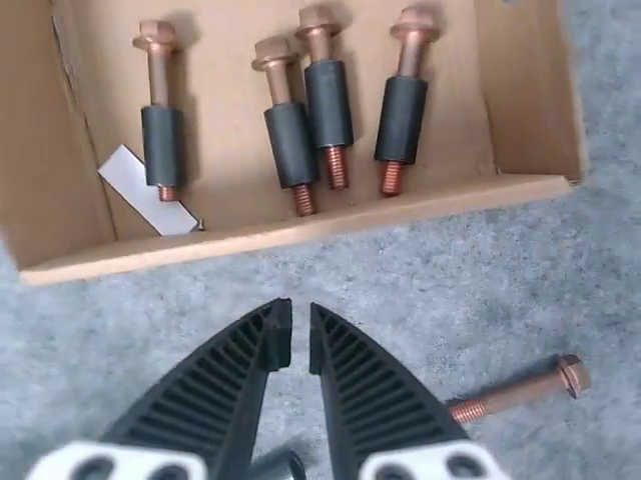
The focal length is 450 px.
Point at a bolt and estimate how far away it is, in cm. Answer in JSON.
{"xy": [571, 375], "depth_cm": 20.2}
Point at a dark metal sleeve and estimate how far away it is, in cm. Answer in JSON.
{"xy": [406, 92], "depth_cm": 18.9}
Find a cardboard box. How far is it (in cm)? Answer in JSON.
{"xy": [502, 139], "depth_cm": 19.2}
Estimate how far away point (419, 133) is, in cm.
19.7
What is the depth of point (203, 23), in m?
0.203
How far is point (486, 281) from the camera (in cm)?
21.2
